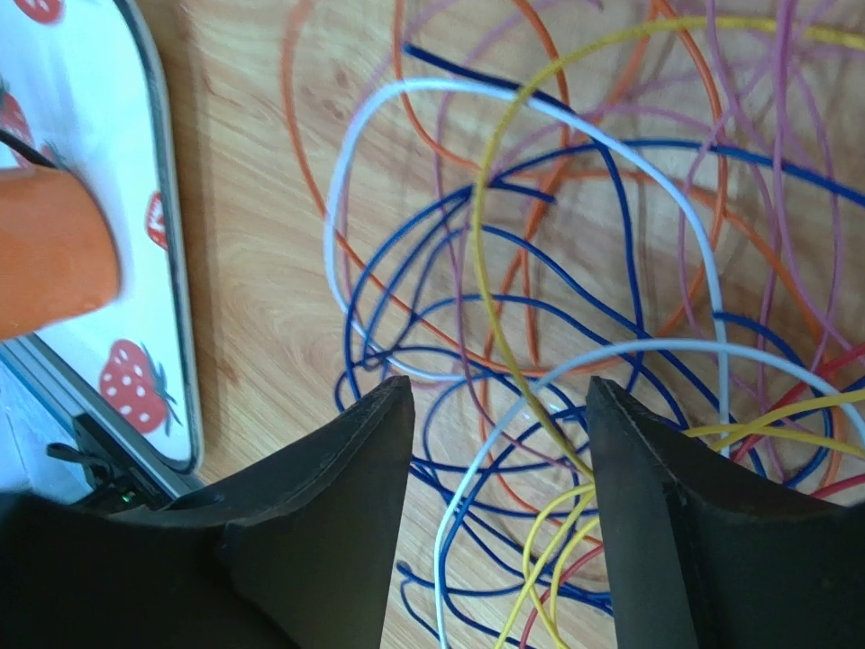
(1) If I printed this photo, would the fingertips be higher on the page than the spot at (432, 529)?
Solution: Yes
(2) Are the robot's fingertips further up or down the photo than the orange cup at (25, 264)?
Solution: Down
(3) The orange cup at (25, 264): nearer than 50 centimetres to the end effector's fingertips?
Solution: Yes
